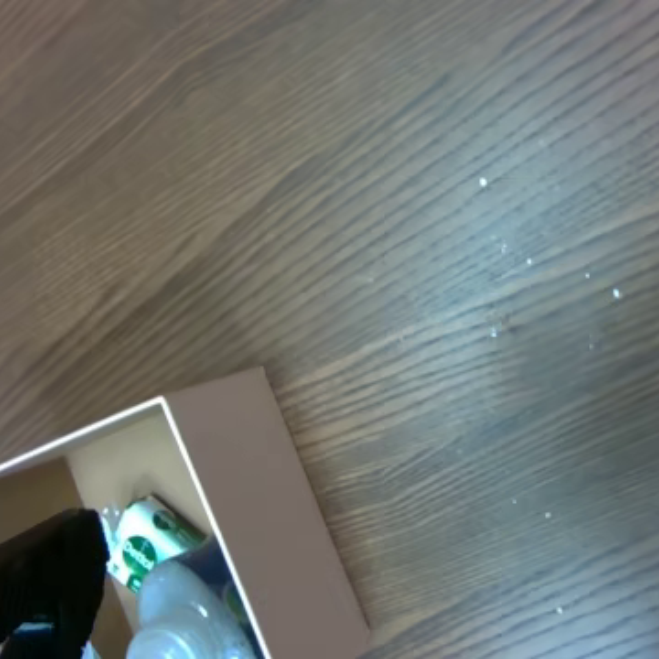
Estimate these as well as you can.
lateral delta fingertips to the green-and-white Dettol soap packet Left: 152 millimeters
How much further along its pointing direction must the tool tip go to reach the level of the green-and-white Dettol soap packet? Roughly 225 millimeters
